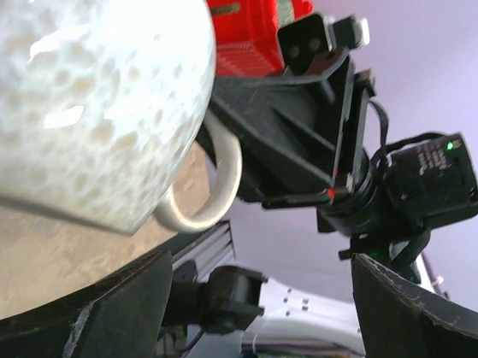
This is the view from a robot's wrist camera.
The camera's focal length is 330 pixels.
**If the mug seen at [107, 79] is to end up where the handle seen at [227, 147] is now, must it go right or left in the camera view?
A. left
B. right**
B. right

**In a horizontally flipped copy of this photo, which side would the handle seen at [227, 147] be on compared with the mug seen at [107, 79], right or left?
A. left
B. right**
A. left

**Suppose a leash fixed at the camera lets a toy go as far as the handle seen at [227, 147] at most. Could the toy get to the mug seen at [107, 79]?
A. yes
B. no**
A. yes

